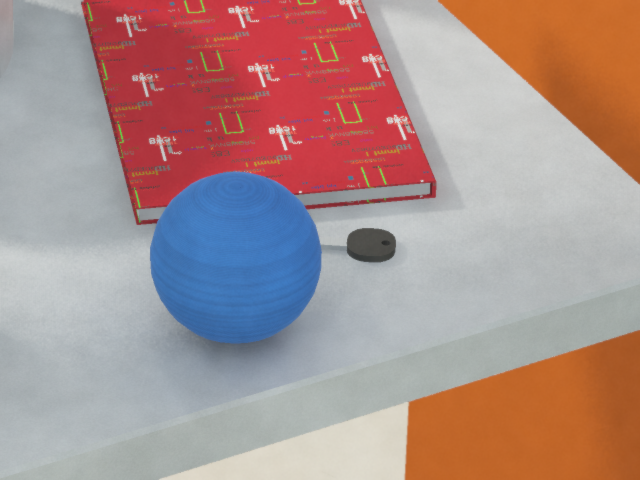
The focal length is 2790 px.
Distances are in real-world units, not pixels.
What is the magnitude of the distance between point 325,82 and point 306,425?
0.228 metres

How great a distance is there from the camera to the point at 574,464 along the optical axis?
2.131 metres

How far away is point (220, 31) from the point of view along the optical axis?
1.393 m

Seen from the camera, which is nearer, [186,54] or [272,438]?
[272,438]

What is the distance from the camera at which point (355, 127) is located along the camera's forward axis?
4.339 feet

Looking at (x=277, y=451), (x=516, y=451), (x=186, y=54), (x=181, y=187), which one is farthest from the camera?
(x=277, y=451)

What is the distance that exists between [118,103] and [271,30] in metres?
0.102

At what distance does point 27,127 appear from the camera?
52.52 inches

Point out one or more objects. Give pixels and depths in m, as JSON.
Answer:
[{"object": "key", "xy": [364, 244], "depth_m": 1.254}]

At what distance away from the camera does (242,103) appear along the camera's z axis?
1.338 meters

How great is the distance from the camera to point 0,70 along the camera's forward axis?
4.490 ft

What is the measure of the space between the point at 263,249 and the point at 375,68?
238 millimetres

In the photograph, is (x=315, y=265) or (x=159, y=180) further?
(x=159, y=180)

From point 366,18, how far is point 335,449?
3.938 feet

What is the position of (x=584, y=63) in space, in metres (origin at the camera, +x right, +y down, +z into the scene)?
(0.186, -0.124, 1.963)

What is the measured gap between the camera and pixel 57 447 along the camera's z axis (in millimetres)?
1136

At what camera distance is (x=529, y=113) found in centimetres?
135.5

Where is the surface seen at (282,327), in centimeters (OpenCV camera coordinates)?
(-1.6, 3.7, 117.7)
